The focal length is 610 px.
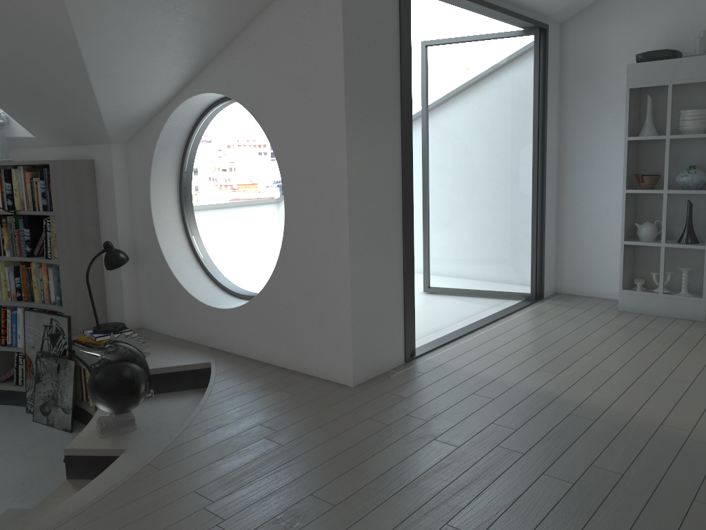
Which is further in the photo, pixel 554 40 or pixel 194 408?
pixel 554 40

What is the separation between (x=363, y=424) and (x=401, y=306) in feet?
3.28

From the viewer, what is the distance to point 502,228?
2668 centimetres

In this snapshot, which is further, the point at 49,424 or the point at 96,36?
the point at 49,424

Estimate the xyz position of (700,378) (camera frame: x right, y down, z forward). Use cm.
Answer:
(200, 76, 352)

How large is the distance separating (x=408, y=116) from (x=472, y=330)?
1.72m

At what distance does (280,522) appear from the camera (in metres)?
2.23

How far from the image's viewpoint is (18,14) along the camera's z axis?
3.22 m

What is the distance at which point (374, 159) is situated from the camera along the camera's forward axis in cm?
355

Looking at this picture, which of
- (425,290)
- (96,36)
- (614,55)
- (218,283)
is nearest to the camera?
(96,36)

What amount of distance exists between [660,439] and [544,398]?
2.07 feet

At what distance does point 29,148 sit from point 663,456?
5.14 meters

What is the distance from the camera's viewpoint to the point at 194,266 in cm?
474

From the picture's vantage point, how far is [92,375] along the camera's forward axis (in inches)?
132

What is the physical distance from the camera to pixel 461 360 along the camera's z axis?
12.9 feet

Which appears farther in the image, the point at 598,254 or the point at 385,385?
the point at 598,254

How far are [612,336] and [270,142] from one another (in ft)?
9.07

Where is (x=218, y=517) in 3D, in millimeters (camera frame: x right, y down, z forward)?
(-501, 1004, 2271)

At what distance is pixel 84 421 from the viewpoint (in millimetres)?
4774

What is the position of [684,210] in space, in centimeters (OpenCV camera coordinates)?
(1311, -141, 2413)

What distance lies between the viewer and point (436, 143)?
2695 centimetres

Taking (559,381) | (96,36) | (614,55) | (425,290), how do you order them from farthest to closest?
(425,290), (614,55), (559,381), (96,36)

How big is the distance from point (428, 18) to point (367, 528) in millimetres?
18332
